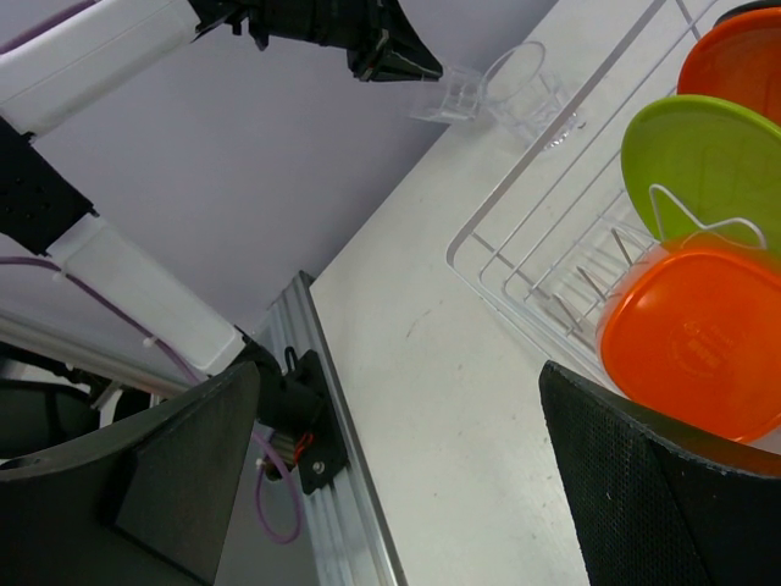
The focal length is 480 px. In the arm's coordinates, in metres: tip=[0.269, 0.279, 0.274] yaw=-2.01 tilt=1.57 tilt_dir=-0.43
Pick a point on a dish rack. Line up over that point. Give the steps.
Dish rack: pixel (546, 249)
Going straight down, the gripper lands at: (678, 524)
Error right in the picture ≈ -0.033 m
Error up in the picture ≈ 0.262 m
Picture right, in the arm's axes = (cos(yaw), sin(yaw)) = (cos(-2.01), sin(-2.01)) = (-0.425, -0.905)
Picture up, in the arm's axes = (-sin(yaw), cos(yaw)) = (0.905, -0.425)
Move = error right × picture right + error up × picture up = -0.033 × (-0.425, -0.905) + 0.262 × (0.905, -0.425) = (0.251, -0.081) m
New position = tip + move = (0.269, 0.279) + (0.251, -0.081) = (0.520, 0.198) m
Length of the move = √(0.251² + (-0.081)²) = 0.264 m
Lined up before the move (within 0.02 m)? 0.264 ≥ 0.02, so no
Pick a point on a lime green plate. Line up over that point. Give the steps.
Lime green plate: pixel (703, 147)
Going straight down, the gripper lands at: (678, 524)
Error right in the picture ≈ 0.111 m
Error up in the picture ≈ 0.165 m
Picture right, in the arm's axes = (cos(yaw), sin(yaw)) = (cos(-2.01), sin(-2.01)) = (-0.425, -0.905)
Picture up, in the arm's axes = (-sin(yaw), cos(yaw)) = (0.905, -0.425)
Move = error right × picture right + error up × picture up = 0.111 × (-0.425, -0.905) + 0.165 × (0.905, -0.425) = (0.102, -0.171) m
New position = tip + move = (0.269, 0.279) + (0.102, -0.171) = (0.371, 0.108) m
Length of the move = √(0.102² + (-0.171)²) = 0.199 m
Lined up before the move (within 0.02 m)? 0.199 ≥ 0.02, so no
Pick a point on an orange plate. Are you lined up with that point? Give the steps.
Orange plate: pixel (690, 329)
Going straight down, the gripper lands at: (678, 524)
Error right in the picture ≈ 0.066 m
Error up in the picture ≈ 0.051 m
Picture right, in the arm's axes = (cos(yaw), sin(yaw)) = (cos(-2.01), sin(-2.01)) = (-0.425, -0.905)
Picture up, in the arm's axes = (-sin(yaw), cos(yaw)) = (0.905, -0.425)
Move = error right × picture right + error up × picture up = 0.066 × (-0.425, -0.905) + 0.051 × (0.905, -0.425) = (0.018, -0.081) m
New position = tip + move = (0.269, 0.279) + (0.018, -0.081) = (0.287, 0.198) m
Length of the move = √(0.018² + (-0.081)²) = 0.083 m
Lined up (within 0.02 m)? 0.083 ≥ 0.02, so no
